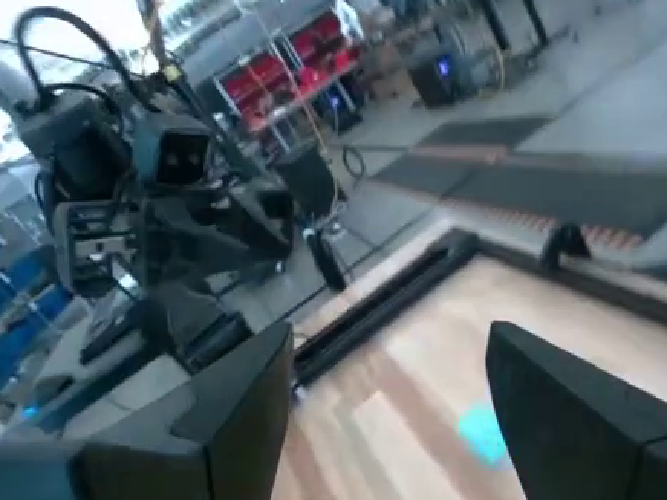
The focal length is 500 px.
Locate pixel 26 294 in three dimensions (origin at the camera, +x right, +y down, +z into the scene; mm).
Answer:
(-2476, 359, 4002)

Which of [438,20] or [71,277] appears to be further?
[438,20]

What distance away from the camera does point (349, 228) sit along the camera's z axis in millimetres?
3534

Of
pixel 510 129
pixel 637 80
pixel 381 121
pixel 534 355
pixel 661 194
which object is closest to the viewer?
pixel 534 355

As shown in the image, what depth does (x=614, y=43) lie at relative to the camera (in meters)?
3.831

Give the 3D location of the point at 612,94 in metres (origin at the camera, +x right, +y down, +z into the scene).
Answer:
(1.771, -0.989, 3.113)

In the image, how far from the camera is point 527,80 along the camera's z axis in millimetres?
4330

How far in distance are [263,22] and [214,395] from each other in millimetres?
4746

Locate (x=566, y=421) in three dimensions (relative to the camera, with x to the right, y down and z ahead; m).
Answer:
(0.035, 0.026, 0.073)

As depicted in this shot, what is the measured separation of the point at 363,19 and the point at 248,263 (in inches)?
185.40

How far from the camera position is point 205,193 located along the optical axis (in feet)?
1.165

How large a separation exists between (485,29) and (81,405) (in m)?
4.346

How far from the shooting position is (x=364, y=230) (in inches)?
131.83

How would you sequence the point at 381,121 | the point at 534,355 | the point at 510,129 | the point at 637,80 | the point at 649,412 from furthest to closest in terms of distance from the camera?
the point at 381,121, the point at 510,129, the point at 637,80, the point at 534,355, the point at 649,412

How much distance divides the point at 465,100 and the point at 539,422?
16.126 feet

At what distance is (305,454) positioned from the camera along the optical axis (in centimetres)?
56.0

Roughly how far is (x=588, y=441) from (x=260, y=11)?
4.773 metres

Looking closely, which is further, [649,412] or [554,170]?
[554,170]

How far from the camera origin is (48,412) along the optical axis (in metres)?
1.116

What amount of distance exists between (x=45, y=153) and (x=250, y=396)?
13.81 inches

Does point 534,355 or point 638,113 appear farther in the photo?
point 638,113

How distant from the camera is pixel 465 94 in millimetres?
4548

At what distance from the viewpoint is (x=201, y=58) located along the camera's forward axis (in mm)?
4239
